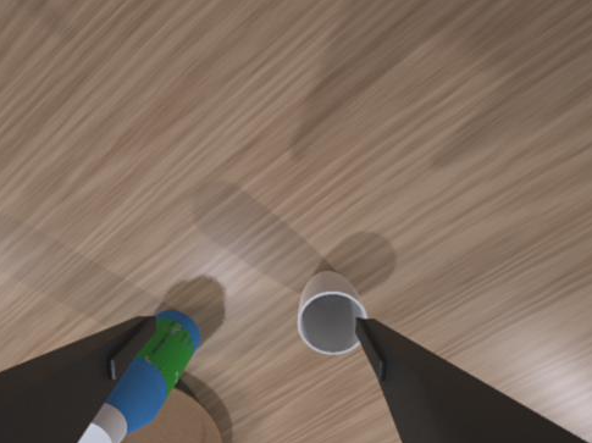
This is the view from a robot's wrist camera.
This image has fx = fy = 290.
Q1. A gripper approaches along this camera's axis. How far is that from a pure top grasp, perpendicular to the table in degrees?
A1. 11

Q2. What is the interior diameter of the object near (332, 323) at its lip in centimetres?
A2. 4.2

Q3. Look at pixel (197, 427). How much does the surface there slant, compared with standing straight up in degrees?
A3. 90

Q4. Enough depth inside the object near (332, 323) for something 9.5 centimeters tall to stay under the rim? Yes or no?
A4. no

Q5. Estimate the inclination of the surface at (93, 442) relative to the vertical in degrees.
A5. 90

